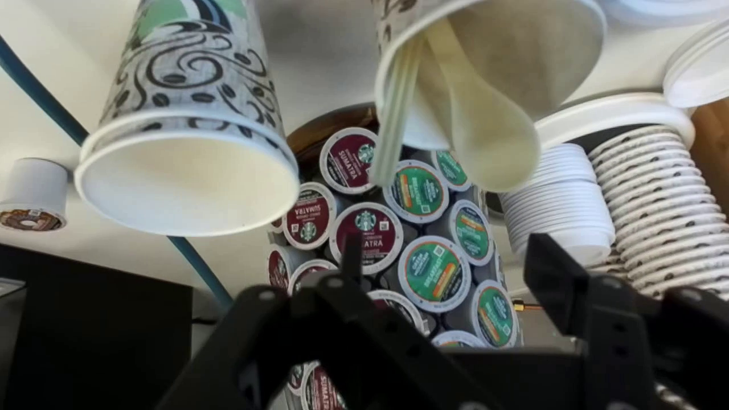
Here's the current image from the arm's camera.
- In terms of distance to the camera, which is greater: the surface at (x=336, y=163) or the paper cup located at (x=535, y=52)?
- The surface at (x=336, y=163).
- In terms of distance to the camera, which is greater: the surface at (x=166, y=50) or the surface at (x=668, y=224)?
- The surface at (x=668, y=224).
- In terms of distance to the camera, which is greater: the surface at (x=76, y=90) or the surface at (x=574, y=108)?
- The surface at (x=574, y=108).
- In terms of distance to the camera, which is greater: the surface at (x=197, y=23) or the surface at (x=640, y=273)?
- The surface at (x=640, y=273).
